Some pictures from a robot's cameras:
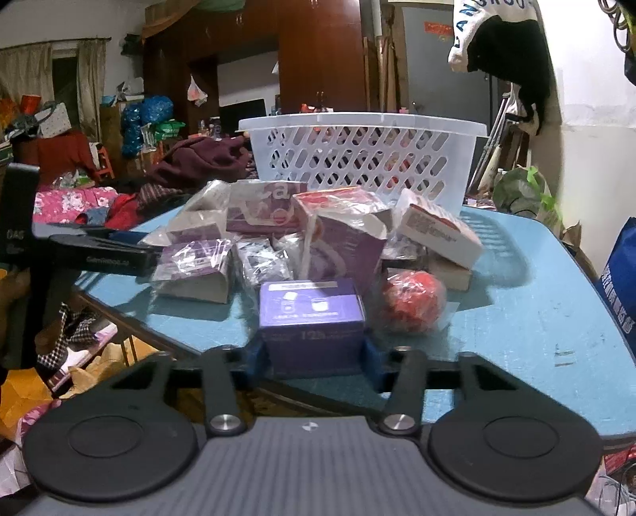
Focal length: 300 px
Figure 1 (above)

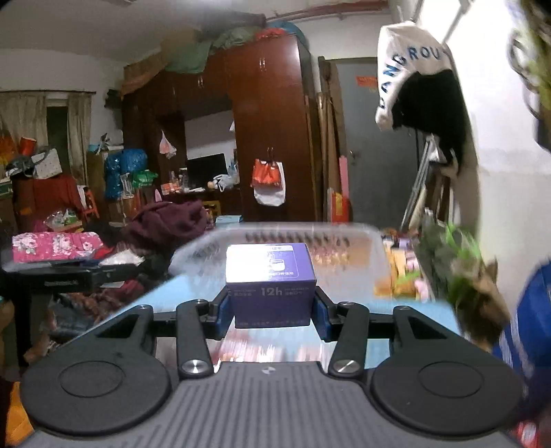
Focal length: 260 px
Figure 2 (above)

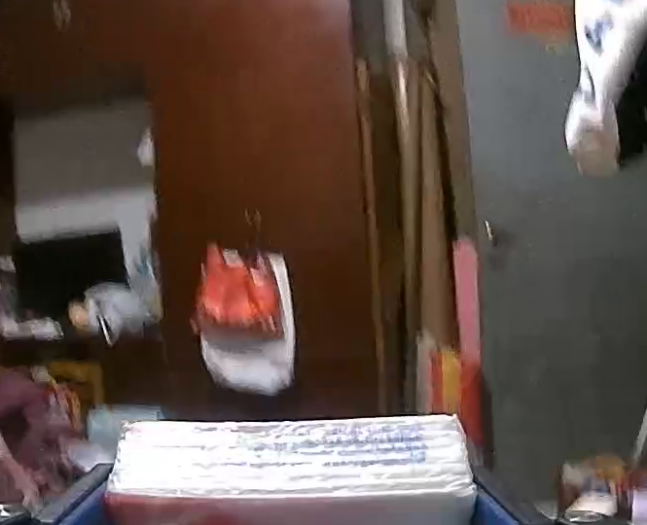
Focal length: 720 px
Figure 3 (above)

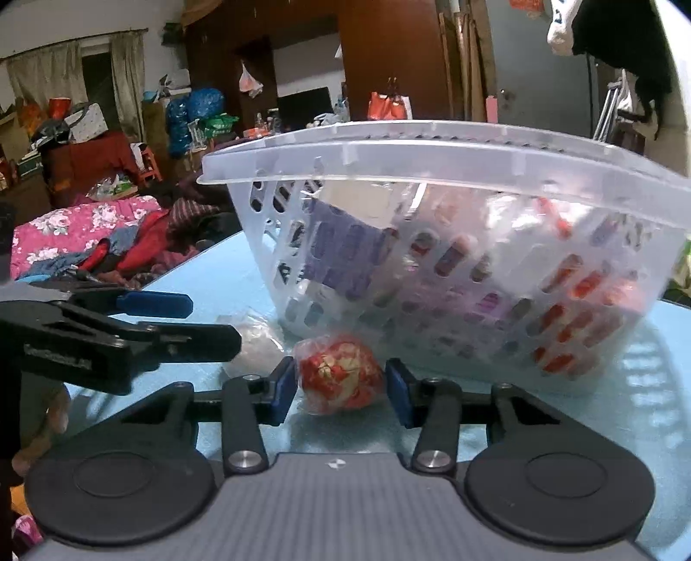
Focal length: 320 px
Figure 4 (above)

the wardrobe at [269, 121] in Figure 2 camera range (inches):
94.5
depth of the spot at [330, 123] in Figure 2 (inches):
101.0
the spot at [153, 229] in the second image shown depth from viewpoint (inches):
42.6
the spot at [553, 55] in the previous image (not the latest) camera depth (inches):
97.7
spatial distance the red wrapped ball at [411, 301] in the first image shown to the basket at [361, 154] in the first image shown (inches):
7.3
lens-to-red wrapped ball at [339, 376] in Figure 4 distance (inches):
5.1
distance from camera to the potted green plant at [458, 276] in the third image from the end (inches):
27.4
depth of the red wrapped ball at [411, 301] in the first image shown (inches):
6.1
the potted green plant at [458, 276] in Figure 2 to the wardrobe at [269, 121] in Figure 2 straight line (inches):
87.2
